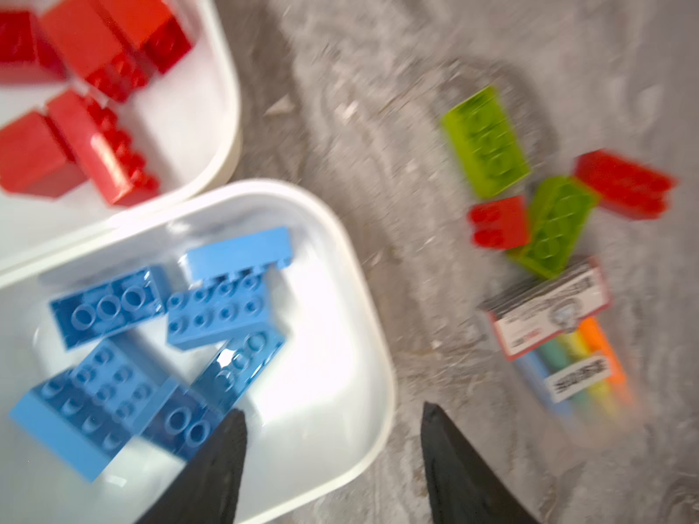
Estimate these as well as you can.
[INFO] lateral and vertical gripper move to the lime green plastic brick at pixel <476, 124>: 107 mm to the right, 72 mm up
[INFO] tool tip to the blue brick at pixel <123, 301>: 159 mm
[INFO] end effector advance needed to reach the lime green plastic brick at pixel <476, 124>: 161 mm
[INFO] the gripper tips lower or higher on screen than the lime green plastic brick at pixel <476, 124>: lower
